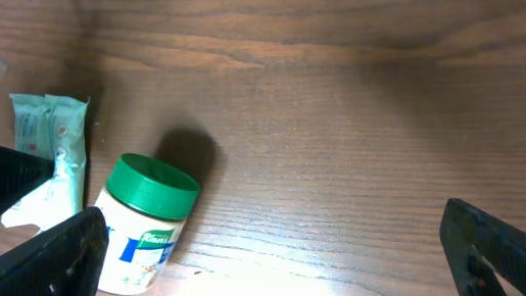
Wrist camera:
To push the pale green crinkly plastic pouch away from the green lid, which side of the pale green crinkly plastic pouch does my hand go on, right or left, from the camera's view? Answer: Right
Would a left-to-right scan of this photo reach the pale green crinkly plastic pouch before the green lid? Answer: Yes
